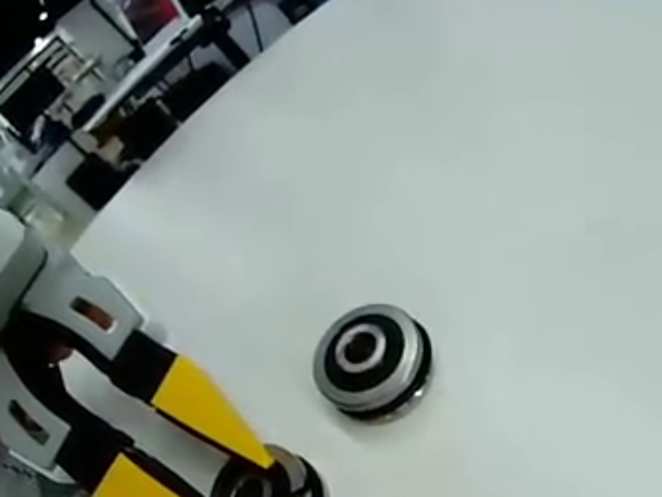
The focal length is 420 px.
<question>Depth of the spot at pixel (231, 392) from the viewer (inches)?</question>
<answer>7.5 inches</answer>
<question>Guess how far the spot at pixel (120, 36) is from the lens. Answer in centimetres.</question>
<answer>464.4 centimetres</answer>
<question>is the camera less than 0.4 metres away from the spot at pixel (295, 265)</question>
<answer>yes</answer>
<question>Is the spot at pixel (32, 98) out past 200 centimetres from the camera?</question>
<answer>yes</answer>
